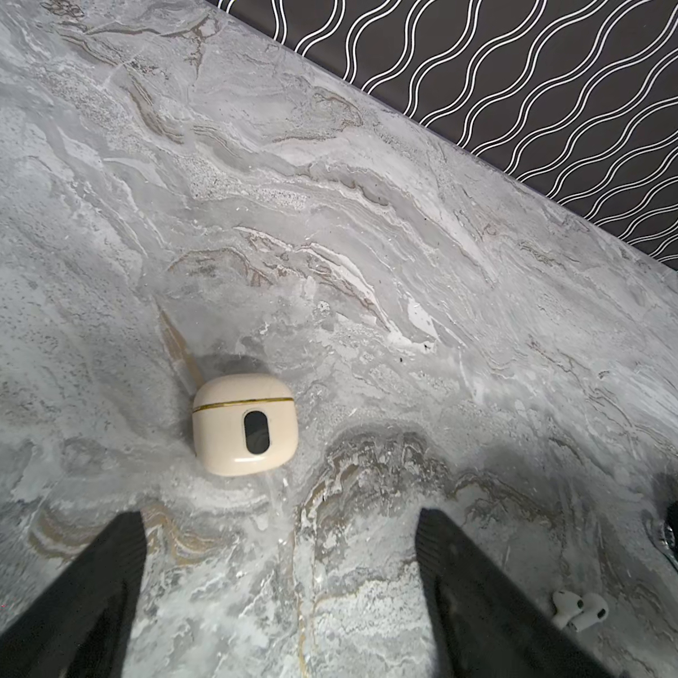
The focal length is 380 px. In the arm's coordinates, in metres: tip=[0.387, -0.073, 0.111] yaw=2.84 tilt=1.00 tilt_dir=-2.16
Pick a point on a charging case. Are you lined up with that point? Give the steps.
Charging case: pixel (242, 408)
Spot straight below the gripper: (191, 532)
Gap right in the picture ≈ 0.015 m
Gap up in the picture ≈ 0.051 m
Picture right, in the arm's axes = (cos(yaw), sin(yaw)) = (cos(2.84), sin(2.84)) = (-0.955, 0.297)
Picture up, in the arm's axes = (-sin(yaw), cos(yaw)) = (-0.297, -0.955)
Move = gap right × picture right + gap up × picture up = 0.015 × (-0.955, 0.297) + 0.051 × (-0.297, -0.955) = (-0.029, -0.044) m
Goal = tip + move = (0.387, -0.073) + (-0.029, -0.044) = (0.358, -0.117) m
Distance to move = √((-0.029)² + (-0.044)²) = 0.053 m
Lined up (within 0.02 m)? 0.053 ≥ 0.02, so no
